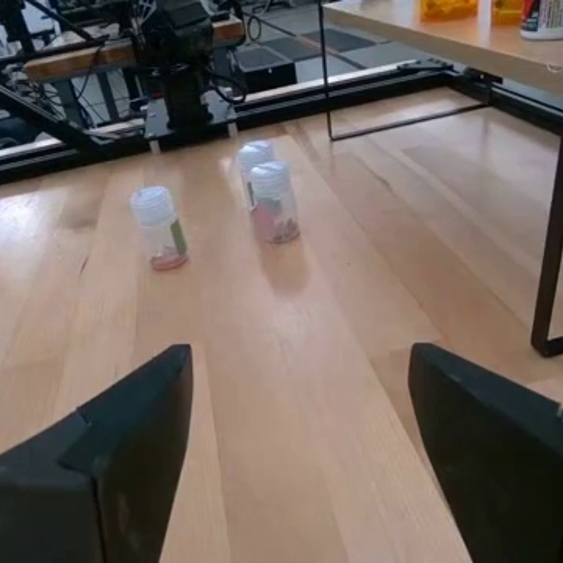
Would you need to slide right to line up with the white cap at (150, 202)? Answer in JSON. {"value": false}
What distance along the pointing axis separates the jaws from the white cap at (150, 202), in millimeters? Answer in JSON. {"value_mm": 294}
